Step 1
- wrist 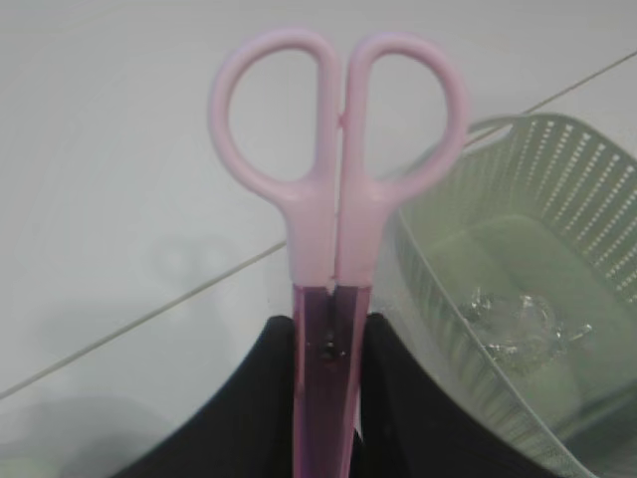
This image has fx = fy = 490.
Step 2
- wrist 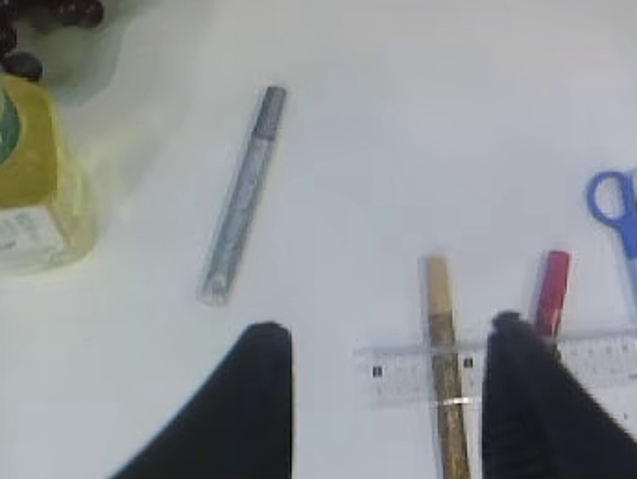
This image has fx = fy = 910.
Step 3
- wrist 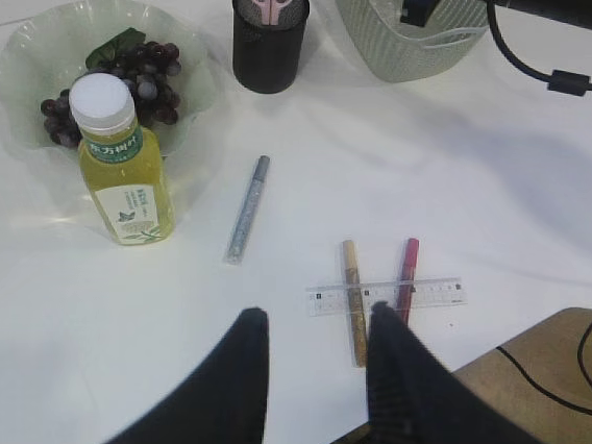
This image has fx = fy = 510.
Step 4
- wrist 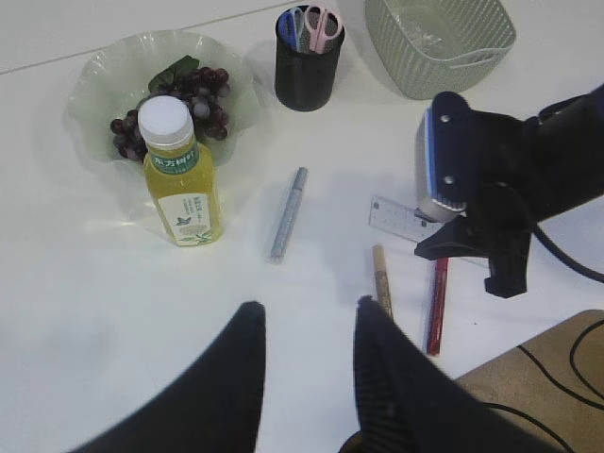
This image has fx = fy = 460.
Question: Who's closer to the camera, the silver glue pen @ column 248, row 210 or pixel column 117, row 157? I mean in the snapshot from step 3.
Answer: pixel column 117, row 157

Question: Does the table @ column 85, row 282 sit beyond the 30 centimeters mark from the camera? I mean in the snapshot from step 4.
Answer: yes

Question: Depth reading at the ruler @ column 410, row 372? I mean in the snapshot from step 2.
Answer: 49.6 centimeters

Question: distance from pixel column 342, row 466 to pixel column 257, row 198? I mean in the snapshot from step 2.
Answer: 14.9 centimeters

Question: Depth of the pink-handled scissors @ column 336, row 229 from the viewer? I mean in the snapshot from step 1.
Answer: 10.6 centimeters

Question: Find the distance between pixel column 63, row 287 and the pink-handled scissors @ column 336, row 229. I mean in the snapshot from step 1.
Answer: 33.8 centimeters

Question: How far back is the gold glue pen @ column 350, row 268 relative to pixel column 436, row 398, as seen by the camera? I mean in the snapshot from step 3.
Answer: 45.1 centimeters

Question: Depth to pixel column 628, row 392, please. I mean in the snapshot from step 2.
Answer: 51.1 centimeters

